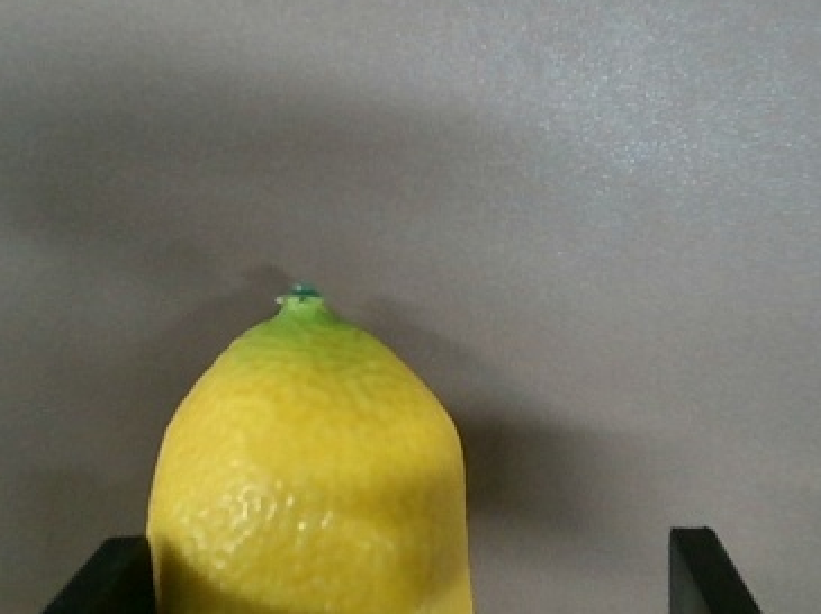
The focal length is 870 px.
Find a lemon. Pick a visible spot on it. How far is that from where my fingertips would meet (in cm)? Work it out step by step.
Where the fingertips would meet: at (416, 543), depth: about 16.4 cm
Lemon: at (304, 504), depth: about 13.2 cm
Ahead = object depth - fingertip depth = 13.2 - 16.4 = -3.2 cm
Right of the fingertips: about -1.5 cm
Down from the fingertips: about -1.7 cm
Straight-line distance = sqrt(ahead^2 + right^2 + down^2) = sqrt((-3.2)^2 + (-1.5)^2 + (-1.7)^2) = 3.9 cm
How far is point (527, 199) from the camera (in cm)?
18.2
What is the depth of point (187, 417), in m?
0.147
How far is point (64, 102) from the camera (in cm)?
17.4
